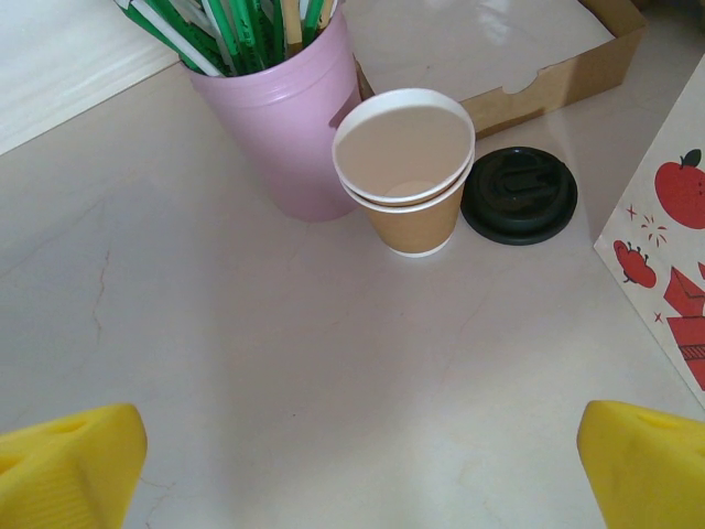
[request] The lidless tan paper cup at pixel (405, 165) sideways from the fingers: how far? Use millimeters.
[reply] 32 millimeters to the right.
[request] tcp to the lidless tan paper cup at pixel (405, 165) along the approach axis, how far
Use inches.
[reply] Around 8.8 inches.
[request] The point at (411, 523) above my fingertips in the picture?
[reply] No.
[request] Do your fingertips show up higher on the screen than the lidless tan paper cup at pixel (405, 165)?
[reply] No.
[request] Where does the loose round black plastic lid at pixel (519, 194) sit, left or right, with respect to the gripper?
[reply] Right.
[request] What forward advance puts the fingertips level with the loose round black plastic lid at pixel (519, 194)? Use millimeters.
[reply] Around 251 millimeters.
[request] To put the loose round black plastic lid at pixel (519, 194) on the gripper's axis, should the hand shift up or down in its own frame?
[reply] Down.
